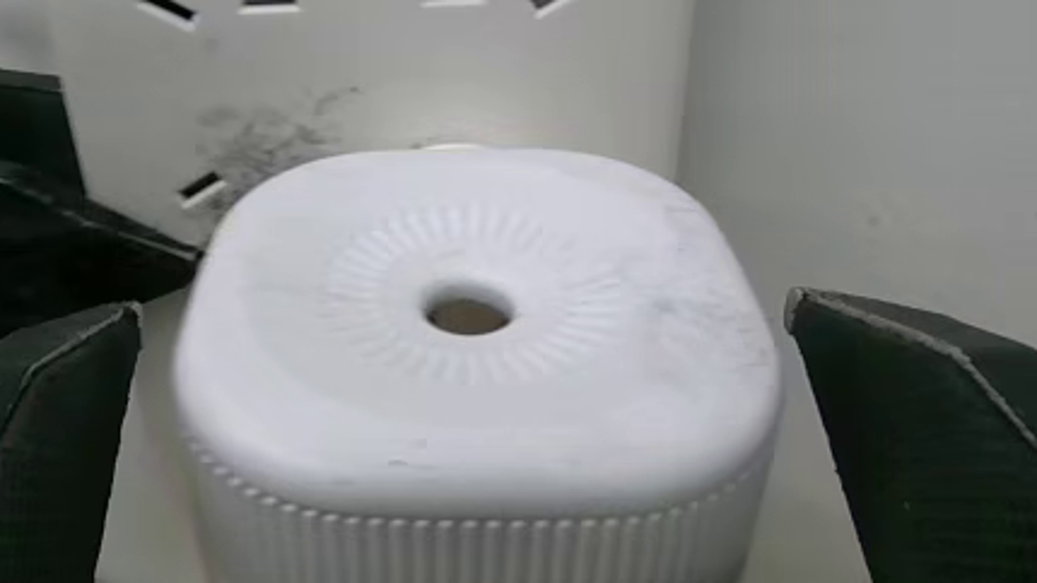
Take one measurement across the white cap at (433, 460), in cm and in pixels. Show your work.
Actual size ≈ 5.0 cm
Endpoints: (194, 460), (768, 460)
Size in the image = 768 - 194 = 574 px
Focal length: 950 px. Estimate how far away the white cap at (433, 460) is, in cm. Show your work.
Distance from the camera = focal length × actual size / size in the image = 950 × 5.0 / 574 = 8.3 cm
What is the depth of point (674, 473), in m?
0.077
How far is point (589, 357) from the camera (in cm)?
8.6
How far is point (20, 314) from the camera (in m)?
0.136
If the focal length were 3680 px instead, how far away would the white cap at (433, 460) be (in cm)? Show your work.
Distance from the camera = focal length × actual size / size in the image = 3680 × 5.0 / 574 = 32.1 cm
